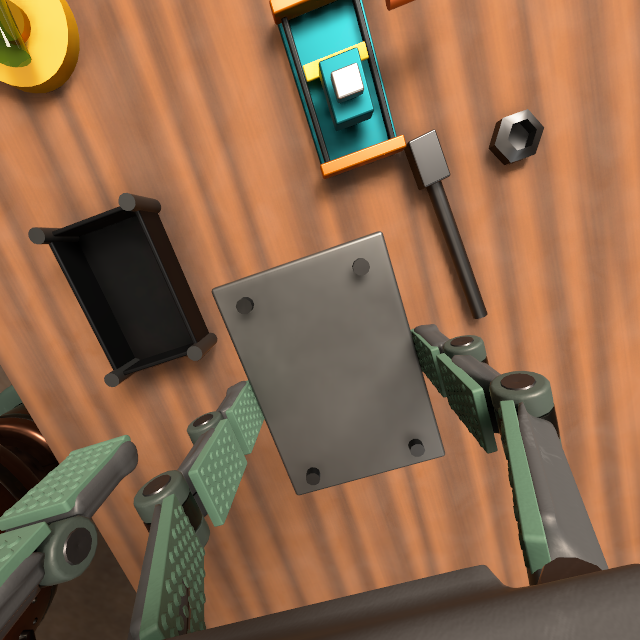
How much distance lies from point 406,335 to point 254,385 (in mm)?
84

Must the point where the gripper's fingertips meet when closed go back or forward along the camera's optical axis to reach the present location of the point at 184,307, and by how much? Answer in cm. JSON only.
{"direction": "forward", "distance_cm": 18.3}

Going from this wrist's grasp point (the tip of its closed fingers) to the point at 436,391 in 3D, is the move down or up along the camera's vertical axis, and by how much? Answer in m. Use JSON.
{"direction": "down", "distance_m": 0.052}

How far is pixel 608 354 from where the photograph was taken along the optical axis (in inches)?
15.32

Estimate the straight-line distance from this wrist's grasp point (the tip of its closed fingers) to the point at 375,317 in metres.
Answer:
0.041

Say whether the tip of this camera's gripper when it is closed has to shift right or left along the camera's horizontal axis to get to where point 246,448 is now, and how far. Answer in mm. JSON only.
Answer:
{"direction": "left", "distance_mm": 42}

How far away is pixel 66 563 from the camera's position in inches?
3.62

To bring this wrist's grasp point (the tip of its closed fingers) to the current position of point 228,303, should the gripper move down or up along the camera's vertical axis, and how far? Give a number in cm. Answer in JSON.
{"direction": "up", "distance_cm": 4.2}

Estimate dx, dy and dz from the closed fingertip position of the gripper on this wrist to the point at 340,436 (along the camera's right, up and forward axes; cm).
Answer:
(0.4, -3.1, 1.9)

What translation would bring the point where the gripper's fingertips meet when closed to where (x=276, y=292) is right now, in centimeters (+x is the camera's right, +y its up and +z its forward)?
(-3.0, 4.8, 0.0)

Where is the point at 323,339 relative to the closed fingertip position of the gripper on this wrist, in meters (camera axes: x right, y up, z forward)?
(-0.006, 0.024, 0.006)

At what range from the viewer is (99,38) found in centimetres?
32.1

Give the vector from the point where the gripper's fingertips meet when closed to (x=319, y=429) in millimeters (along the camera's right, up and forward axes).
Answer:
(-8, -27, 18)

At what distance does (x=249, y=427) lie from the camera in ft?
0.540

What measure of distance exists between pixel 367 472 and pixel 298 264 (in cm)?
12.3

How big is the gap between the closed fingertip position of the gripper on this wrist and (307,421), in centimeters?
3.1

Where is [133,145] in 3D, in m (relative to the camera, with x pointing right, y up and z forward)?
(-0.192, 0.179, 0.344)

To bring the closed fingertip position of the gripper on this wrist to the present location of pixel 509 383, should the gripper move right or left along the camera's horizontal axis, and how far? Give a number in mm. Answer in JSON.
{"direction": "right", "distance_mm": 48}

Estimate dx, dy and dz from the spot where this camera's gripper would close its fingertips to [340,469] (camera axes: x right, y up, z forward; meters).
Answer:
(0.004, -0.051, 0.024)
